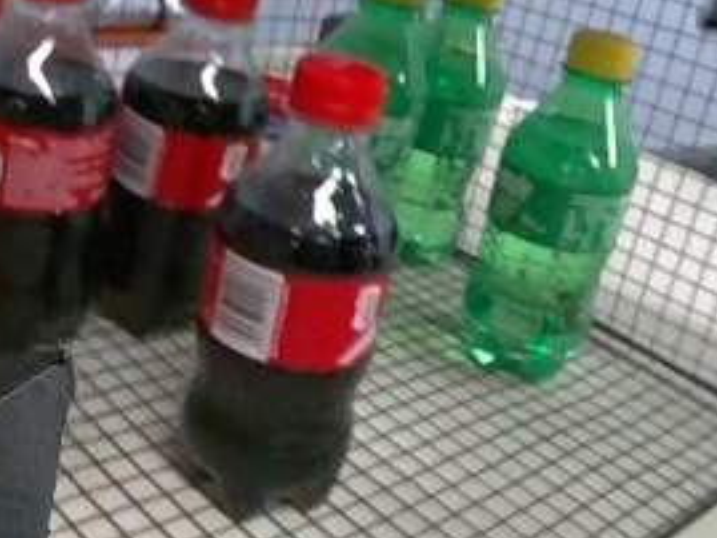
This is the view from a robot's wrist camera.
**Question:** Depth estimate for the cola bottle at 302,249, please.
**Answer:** About 32.0 cm.

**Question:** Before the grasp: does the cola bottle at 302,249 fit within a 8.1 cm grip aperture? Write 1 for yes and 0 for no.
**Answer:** 1

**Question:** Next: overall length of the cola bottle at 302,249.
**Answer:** About 15.6 cm.

